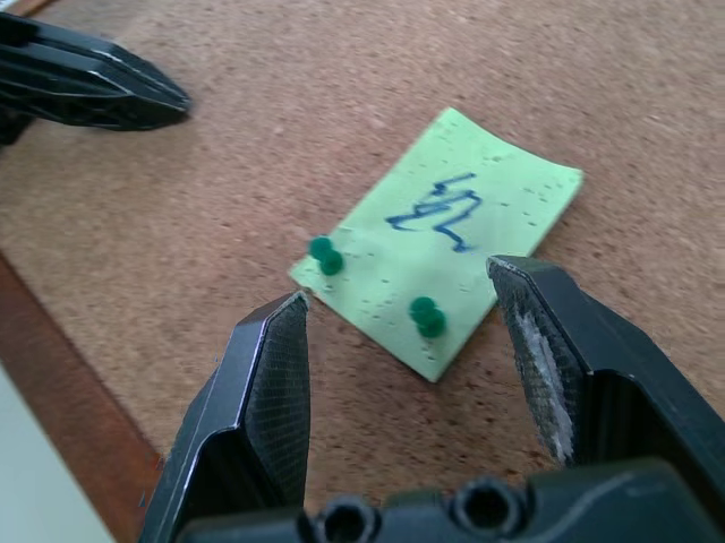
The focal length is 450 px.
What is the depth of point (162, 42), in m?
0.20
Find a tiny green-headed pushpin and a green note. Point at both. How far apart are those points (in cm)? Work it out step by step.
Tiny green-headed pushpin: at (331, 260), depth ≈ 12.8 cm
Green note: at (467, 197), depth ≈ 13.6 cm
Gap across the image ≈ 4.5 cm
Depth gap = 13.6 - 12.8 = 0.8 cm
Straight-line distance = √(gap across the image² + depth gap²) = √(4.5² + 0.8²) = 4.6 cm
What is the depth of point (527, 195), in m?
0.13
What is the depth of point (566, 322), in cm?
7.0
